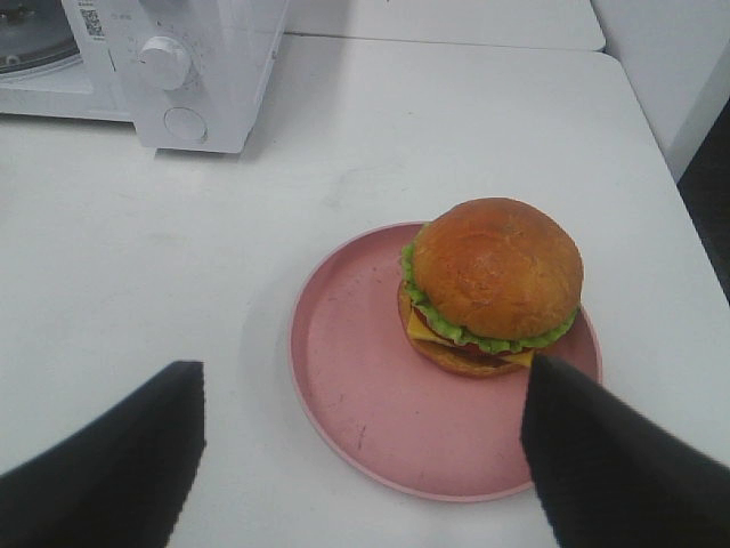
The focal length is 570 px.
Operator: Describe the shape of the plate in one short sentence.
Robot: The plate is round.
Operator: Work out how far left or right the tall burger at pixel column 493, row 284 is from the claw. [metres]
Robot: right: 0.079
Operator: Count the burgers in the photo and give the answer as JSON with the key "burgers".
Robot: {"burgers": 1}
Operator: up or down, gripper frame, gripper line to the round pink plate at pixel column 366, row 400, how far
[metres]
Robot: down: 0.154
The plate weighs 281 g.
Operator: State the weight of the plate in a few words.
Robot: It weighs 281 g.
Operator: What side-to-side motion aligns the claw with the round pink plate at pixel column 366, row 400? [metres]
Robot: right: 0.006
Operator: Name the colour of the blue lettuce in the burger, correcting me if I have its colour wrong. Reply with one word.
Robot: Green
